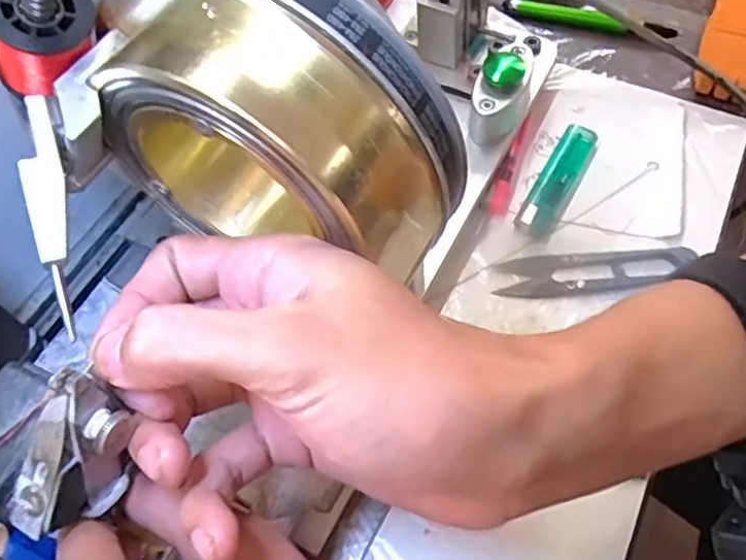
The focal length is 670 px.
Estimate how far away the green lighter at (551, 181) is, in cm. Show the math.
Edges: (589, 128), (528, 235)
Real size ≈ 6.9 cm
Size in pixels = √((589 − 528)² + (235 − 128)²) = 123 px
Depth = focal length × real size ÷ size in pixels = 670 × 6.9 ÷ 123 = 37.6 cm
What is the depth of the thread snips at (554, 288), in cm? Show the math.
Edges: (493, 268), (697, 255)
Real size ≈ 10.7 cm
Size in pixels = √((697 − 493)² + (268 − 255)²) = 204 px
Depth = focal length × real size ÷ size in pixels = 670 × 10.7 ÷ 204 = 35.1 cm
